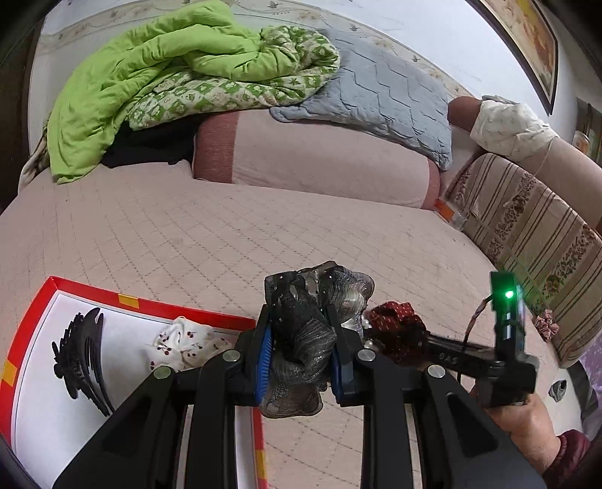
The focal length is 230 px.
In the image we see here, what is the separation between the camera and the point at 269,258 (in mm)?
338

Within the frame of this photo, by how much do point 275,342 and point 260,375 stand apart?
31 millimetres

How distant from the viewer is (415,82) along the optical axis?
22.82 inches

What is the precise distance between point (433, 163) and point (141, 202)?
35.24 inches

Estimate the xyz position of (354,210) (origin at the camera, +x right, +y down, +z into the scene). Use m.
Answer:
(0.136, -0.099, 0.554)

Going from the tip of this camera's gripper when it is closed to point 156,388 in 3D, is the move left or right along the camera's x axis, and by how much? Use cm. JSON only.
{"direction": "left", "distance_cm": 4.7}

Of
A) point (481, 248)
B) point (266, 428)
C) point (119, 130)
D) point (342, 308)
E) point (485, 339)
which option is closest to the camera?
point (342, 308)

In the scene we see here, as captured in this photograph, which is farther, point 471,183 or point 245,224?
point 471,183

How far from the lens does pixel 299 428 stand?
0.164m

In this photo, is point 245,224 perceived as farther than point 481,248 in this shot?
No

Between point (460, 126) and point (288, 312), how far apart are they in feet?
3.507

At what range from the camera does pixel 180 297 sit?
0.242 metres

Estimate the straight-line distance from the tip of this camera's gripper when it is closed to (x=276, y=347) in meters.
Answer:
0.032

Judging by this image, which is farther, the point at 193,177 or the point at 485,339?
the point at 193,177

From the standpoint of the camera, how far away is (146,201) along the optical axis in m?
0.362

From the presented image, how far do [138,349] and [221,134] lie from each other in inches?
19.20

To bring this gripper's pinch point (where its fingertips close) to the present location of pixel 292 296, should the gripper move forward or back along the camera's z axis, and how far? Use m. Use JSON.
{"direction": "back", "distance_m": 0.021}

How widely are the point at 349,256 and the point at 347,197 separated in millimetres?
280

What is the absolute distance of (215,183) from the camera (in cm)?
49.5

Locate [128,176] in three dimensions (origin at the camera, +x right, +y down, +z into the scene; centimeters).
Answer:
(-38.4, -16.8, 39.5)

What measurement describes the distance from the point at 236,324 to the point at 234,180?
16.36 inches

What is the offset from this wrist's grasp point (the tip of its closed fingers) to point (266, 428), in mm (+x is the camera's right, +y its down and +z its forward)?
(-29, 120, 26)

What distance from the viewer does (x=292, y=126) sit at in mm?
520

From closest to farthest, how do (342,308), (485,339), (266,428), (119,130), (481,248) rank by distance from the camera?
(342,308) < (266,428) < (485,339) < (119,130) < (481,248)

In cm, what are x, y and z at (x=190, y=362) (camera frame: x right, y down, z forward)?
(-8.9, 9.1, 15.8)

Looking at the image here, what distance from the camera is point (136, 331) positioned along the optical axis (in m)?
0.182

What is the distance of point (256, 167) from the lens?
0.535 metres
